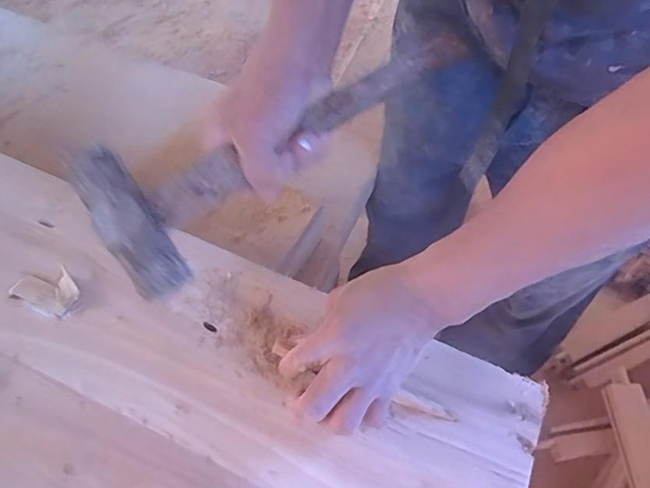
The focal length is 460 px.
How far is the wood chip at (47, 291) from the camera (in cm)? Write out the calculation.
Edge pixels: (8, 292), (79, 292)
Real size across the view: about 6.7 cm
Size in pixels = 79 - 8 = 71 px
Distance = focal length * real size / size in pixels = 460 * 6.7 / 71 = 43.4 cm
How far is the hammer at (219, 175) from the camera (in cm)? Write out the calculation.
Edge pixels: (70, 180), (466, 50)
Real size across the view: about 34.4 cm
Size in pixels = sqrt((466 - 70)^2 + (180 - 50)^2) = 417 px
Distance = focal length * real size / size in pixels = 460 * 34.4 / 417 = 37.9 cm
